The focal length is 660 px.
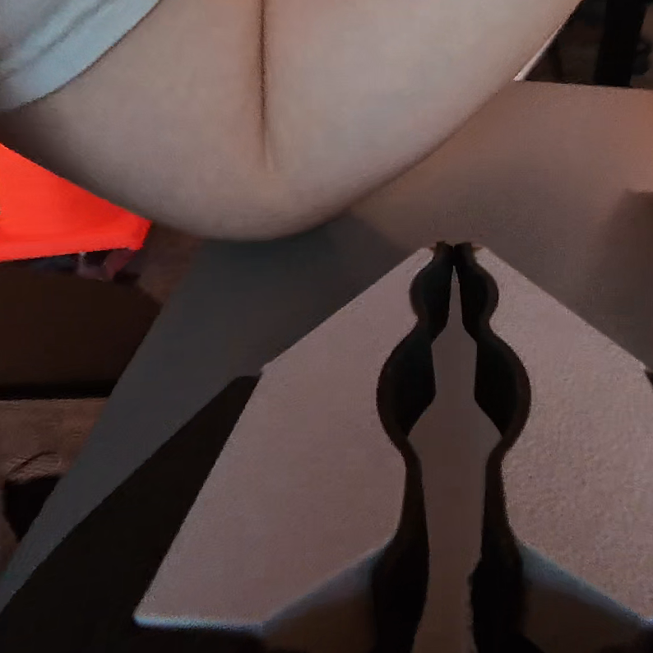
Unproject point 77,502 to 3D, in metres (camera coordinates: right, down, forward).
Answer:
(-0.071, 0.052, 0.224)

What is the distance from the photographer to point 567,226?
0.937 ft

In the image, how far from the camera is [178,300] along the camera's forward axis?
0.28 meters

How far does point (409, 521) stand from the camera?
7.5 cm

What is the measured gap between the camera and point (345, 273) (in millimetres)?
282

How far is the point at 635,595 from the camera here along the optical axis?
0.06 m

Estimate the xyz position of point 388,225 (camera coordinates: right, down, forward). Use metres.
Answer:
(0.032, -0.047, 0.301)

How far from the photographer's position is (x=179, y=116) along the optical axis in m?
0.23

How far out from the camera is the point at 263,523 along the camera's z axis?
7.8 cm

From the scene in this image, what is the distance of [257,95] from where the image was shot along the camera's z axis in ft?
0.77

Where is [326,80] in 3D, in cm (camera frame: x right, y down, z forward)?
(0.3, -8.4, 22.6)

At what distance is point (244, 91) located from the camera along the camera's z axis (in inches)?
9.16
